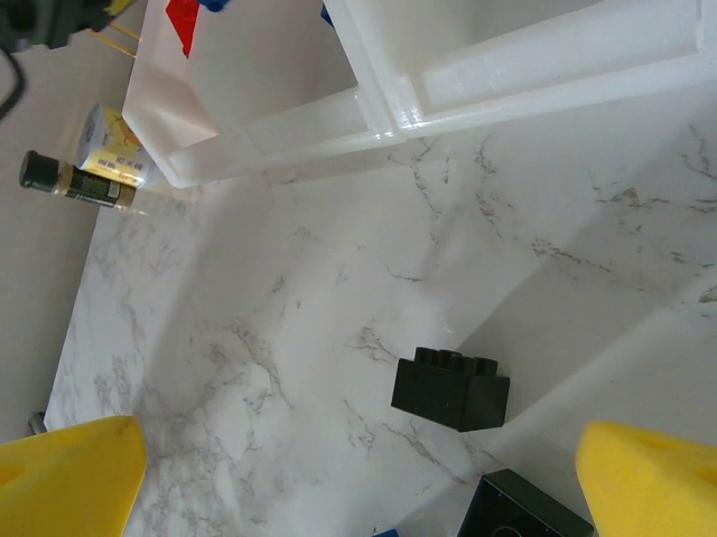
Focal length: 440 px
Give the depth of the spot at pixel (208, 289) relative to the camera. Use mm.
Approximately 349 millimeters.
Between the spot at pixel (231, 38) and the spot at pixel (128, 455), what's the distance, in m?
Approximately 0.242 meters.
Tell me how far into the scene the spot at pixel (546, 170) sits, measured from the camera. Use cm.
It's roughly 17.5 centimeters from the lens.
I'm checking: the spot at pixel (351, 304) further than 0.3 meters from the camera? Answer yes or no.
no
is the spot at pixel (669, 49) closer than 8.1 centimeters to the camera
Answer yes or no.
no
